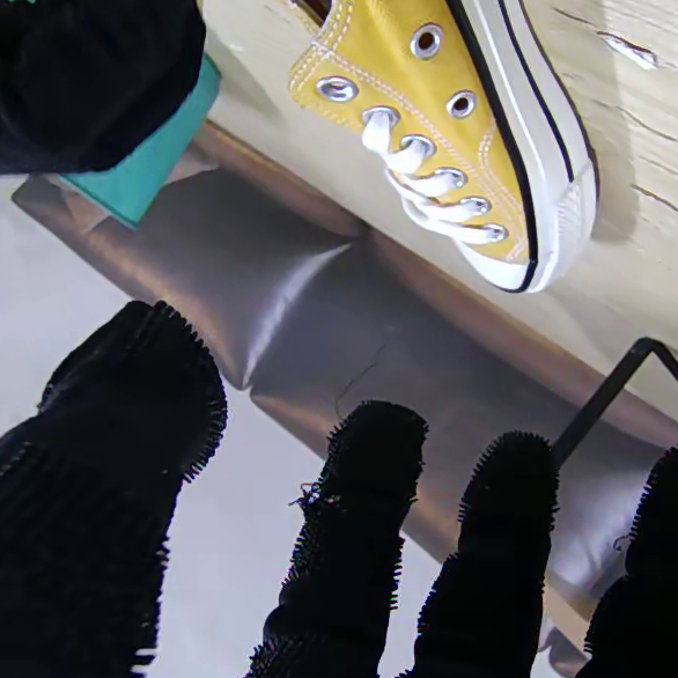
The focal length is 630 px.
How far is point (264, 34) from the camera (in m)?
0.388
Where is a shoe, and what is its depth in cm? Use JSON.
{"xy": [421, 72], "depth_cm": 18.1}
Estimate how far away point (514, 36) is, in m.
0.193
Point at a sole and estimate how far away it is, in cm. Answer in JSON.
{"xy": [539, 124], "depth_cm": 21.4}
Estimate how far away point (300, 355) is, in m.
0.658
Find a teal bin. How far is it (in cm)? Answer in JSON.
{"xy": [123, 205], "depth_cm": 52.7}
